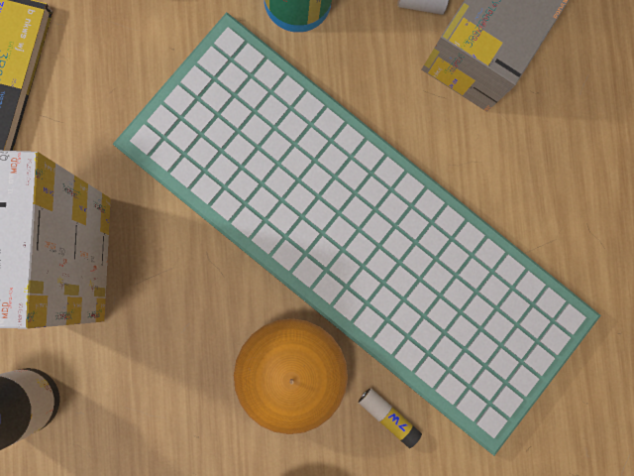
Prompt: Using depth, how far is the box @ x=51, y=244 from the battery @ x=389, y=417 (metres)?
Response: about 0.267 metres

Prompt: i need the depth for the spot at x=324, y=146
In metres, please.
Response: about 0.568 metres

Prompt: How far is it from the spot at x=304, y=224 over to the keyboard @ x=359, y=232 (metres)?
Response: about 0.040 metres

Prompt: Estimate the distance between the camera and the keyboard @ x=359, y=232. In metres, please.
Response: about 0.563 metres

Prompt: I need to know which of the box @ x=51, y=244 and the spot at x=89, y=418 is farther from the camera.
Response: the spot at x=89, y=418

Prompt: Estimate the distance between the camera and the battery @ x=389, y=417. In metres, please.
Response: about 0.552 metres

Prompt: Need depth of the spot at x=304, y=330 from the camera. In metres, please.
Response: about 0.512 metres

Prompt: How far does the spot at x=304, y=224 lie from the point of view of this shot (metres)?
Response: about 0.559 metres

